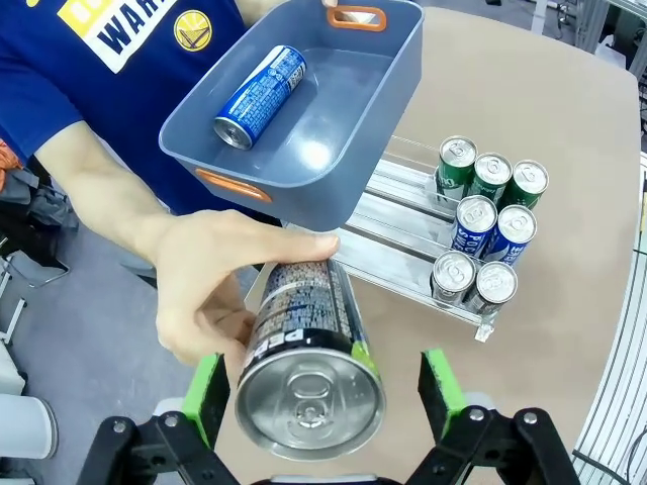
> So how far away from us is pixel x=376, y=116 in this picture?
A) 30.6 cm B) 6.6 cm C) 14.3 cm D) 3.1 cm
A
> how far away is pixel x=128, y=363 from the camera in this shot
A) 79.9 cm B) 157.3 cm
B
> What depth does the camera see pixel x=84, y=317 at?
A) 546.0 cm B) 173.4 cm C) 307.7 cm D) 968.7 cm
B
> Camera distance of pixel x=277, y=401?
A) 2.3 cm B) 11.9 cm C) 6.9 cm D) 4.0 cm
B
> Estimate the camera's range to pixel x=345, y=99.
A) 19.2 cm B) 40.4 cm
B
